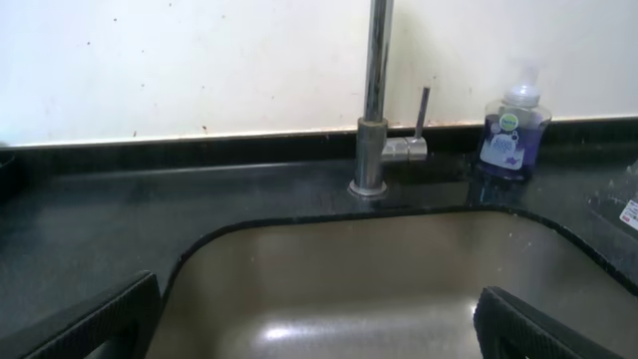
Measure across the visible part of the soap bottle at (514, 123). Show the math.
Real size ≈ 15.9 cm
Endpoints: (496, 176), (534, 66)
Size in pixels = √((534 - 496)² + (176 - 66)²) = 116 px
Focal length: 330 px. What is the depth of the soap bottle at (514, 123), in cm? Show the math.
Depth = focal length · real size / size in pixels = 330 · 15.9 / 116 = 45.2 cm
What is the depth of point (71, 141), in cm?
46.8
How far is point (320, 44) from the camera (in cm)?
44.5
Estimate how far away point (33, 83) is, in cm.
42.5
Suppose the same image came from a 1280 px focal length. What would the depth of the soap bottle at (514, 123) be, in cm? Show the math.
Depth = focal length · real size / size in pixels = 1280 · 15.9 / 116 = 175.4 cm
